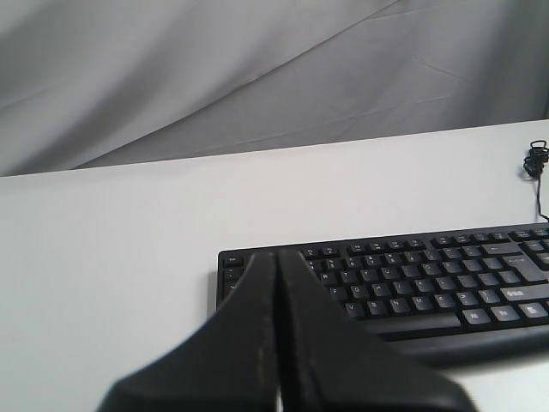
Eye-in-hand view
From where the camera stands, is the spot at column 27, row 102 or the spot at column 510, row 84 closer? The spot at column 27, row 102
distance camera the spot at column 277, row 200 About 531 millimetres
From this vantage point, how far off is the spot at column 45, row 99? About 809 millimetres
